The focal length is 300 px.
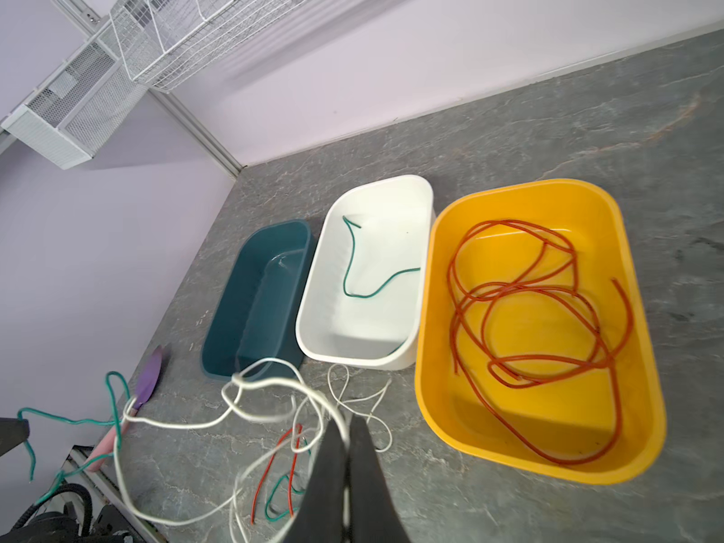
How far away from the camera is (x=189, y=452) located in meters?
0.459

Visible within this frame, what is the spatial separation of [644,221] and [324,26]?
0.538 metres

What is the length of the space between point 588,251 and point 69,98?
2.960ft

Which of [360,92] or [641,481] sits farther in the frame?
[360,92]

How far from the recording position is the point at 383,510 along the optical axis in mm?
63

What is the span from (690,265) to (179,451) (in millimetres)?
664

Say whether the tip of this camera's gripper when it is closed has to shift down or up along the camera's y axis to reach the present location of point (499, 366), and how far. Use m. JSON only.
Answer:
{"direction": "down", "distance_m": 0.039}

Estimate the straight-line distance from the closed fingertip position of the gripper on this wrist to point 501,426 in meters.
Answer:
0.251

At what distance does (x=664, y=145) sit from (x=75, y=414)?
104.3 centimetres

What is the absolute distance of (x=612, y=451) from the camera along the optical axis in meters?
0.245

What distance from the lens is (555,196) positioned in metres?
0.320

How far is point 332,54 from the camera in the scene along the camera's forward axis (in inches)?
21.82

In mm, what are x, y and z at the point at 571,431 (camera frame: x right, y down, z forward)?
(173, 124, 268)

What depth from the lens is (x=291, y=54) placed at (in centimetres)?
57.5

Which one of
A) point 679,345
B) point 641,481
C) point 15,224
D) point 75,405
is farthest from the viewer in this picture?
point 75,405

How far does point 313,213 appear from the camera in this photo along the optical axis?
59.3cm

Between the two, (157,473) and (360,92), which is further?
(360,92)

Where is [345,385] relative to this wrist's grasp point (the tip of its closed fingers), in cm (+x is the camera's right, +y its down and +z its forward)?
(-1.5, 8.6, 28.9)

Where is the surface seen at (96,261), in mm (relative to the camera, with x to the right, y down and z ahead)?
(-580, -21, 629)

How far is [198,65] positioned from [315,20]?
0.707 feet

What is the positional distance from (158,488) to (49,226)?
51.1cm

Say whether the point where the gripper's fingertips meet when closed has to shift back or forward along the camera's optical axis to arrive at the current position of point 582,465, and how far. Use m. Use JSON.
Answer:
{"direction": "forward", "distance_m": 0.150}

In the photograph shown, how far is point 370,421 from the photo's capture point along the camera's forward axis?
35.4 centimetres

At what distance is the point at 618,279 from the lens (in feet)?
0.848

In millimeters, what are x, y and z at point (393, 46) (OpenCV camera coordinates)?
(53, -364, 518)

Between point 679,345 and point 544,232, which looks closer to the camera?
point 679,345

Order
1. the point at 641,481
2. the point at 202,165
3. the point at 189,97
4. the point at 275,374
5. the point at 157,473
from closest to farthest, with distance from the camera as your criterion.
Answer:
the point at 641,481
the point at 275,374
the point at 157,473
the point at 189,97
the point at 202,165
